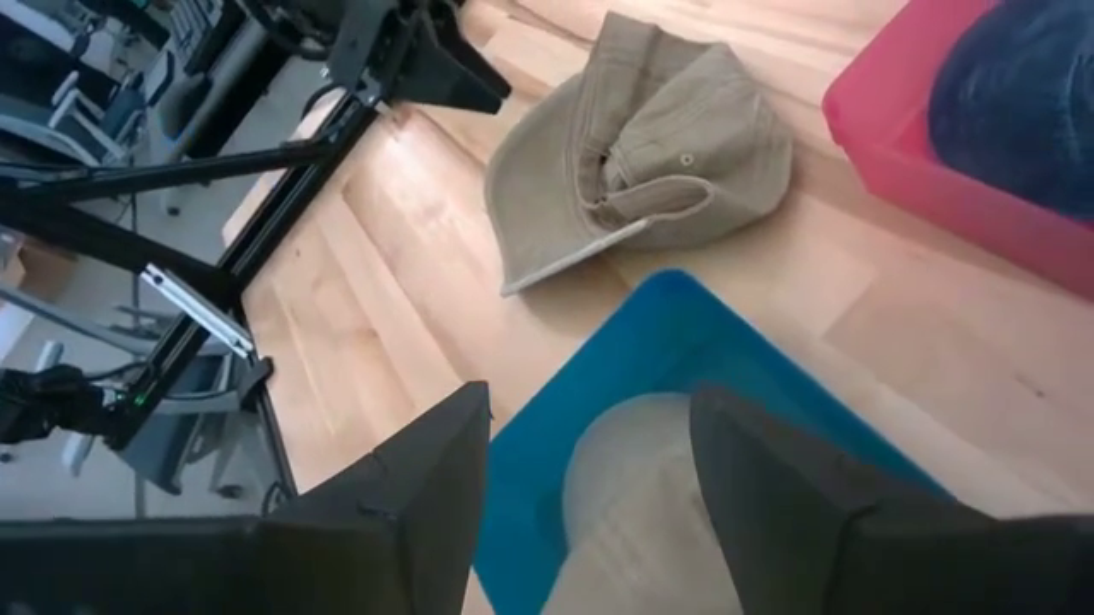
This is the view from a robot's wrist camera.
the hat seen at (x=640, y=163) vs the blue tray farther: The hat
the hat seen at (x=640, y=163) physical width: 20.4 cm
